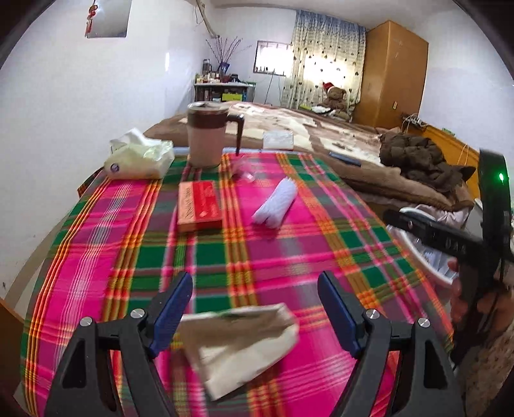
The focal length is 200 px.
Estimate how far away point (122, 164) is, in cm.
31.3
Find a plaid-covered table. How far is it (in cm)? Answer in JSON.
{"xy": [289, 272], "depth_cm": 22.1}
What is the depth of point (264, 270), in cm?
22.0
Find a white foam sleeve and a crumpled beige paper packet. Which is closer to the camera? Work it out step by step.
White foam sleeve: pixel (277, 202), depth ~ 27.4 cm
Crumpled beige paper packet: pixel (243, 343), depth ~ 13.2 cm
Depths: 13.2 < 27.4
Closer to the camera: crumpled beige paper packet
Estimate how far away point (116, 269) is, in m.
0.187
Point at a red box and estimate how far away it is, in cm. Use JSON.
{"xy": [199, 205], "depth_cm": 26.9}
